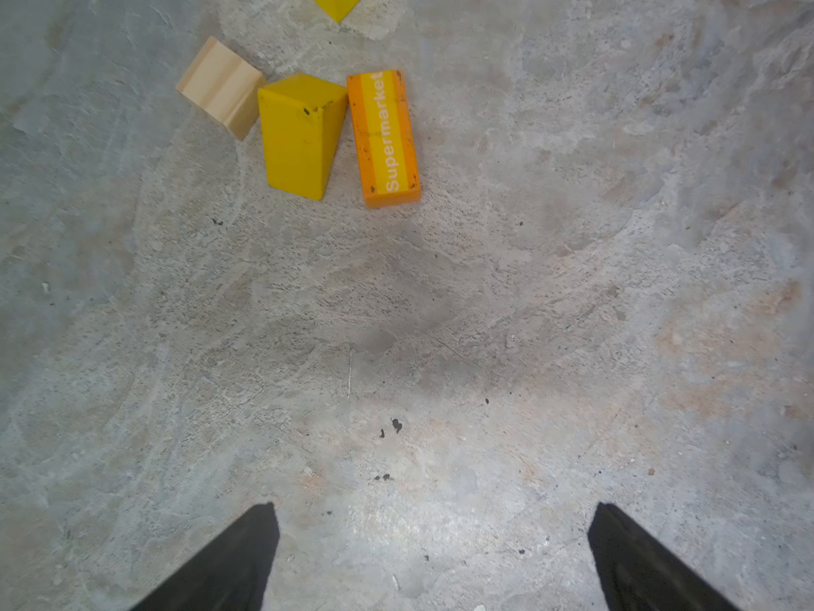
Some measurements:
To aim straight at the yellow block at pixel (x=300, y=105), how far up or down in the end effector's frame should the gripper travel? I need it in inches. A rough figure will do. Spell it out.
=> four inches up
Compute the lateral displacement of the yellow block at pixel (x=300, y=105) from the center of the fingertips. I need it in inches. A rough figure will do. Spell it out.
=> two inches to the left
I need the offset from my fingertips to the plain wood block at pixel (x=222, y=81) along my own left/right, up/down and forward/back axes. I need it in inches. A rough figure will do. Spell it out.
=> four inches to the left / four inches up / five inches forward
